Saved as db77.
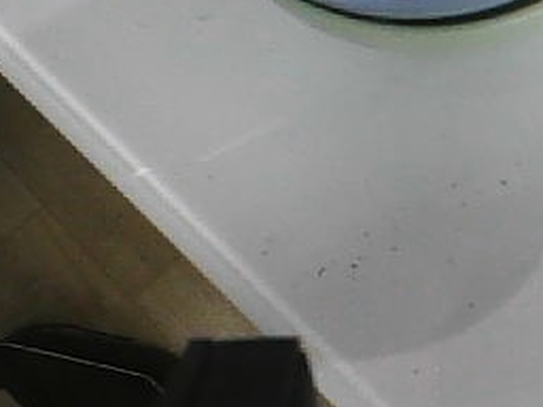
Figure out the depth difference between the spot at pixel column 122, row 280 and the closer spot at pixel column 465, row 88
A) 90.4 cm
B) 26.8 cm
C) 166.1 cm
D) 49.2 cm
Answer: A
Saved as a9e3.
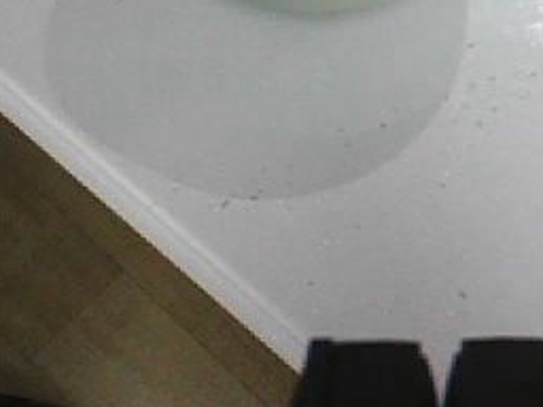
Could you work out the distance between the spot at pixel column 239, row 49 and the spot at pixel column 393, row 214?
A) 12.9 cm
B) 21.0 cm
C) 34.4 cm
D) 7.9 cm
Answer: D
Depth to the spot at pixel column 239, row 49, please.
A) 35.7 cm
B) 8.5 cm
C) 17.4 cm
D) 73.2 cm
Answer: A
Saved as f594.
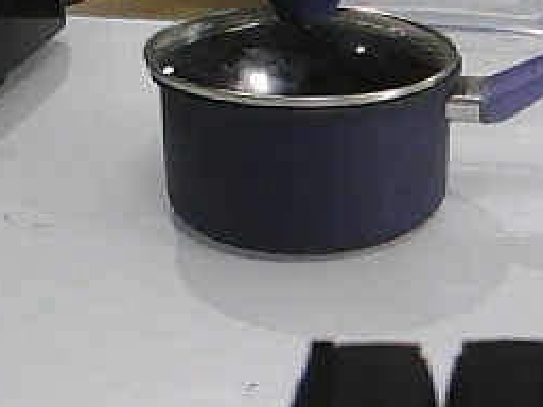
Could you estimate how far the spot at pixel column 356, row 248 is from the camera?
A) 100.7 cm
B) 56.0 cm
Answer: B
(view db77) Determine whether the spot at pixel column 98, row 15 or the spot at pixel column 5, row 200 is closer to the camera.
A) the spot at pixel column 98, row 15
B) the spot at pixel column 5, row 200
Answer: A
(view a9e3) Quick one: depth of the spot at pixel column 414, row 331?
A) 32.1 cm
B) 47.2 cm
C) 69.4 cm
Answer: A
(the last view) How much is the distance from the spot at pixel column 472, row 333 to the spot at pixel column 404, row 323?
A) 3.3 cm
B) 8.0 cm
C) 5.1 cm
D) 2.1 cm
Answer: A
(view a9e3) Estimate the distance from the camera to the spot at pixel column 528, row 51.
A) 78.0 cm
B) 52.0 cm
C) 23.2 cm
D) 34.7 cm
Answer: D
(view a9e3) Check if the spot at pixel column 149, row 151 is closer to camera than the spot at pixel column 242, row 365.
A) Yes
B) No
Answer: A
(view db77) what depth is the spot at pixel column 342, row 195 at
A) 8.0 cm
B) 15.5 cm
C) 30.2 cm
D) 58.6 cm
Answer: C
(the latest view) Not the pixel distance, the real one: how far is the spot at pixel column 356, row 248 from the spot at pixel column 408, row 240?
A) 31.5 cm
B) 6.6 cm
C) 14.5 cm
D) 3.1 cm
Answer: D
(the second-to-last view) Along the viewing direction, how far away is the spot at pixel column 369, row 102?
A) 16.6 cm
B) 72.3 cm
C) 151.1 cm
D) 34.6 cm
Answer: D
